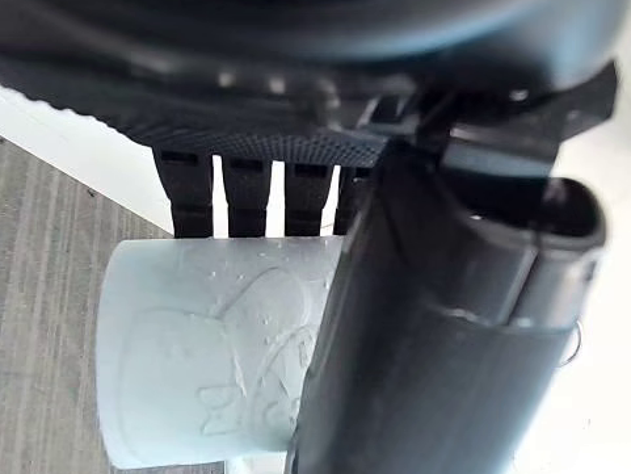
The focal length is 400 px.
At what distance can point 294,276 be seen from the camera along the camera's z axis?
102 mm

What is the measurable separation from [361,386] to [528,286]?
0.026m

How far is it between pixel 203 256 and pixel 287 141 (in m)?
0.042

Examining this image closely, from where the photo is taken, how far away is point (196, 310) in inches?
3.76

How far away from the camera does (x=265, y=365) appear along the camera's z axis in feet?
0.300

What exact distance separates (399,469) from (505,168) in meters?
0.045

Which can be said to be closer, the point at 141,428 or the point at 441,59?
the point at 441,59

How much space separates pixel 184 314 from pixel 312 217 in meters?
0.049

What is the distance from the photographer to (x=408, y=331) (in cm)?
4.9

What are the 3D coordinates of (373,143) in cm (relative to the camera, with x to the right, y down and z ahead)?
(1.1, -1.8, 7.8)

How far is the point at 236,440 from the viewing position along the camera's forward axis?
0.297 feet

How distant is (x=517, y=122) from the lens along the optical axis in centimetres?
5.1

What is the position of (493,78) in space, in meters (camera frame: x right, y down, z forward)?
(0.022, -0.019, 0.049)

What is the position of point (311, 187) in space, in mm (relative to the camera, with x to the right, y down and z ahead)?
(-1, -14, 113)

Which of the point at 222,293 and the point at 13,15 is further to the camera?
the point at 222,293

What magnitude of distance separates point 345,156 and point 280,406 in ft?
0.193

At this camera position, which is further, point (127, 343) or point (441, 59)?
point (127, 343)

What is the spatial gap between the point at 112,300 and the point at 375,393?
0.072 metres

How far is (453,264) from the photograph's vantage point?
4.6 cm

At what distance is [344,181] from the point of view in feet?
0.356

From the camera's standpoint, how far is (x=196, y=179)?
0.116 m
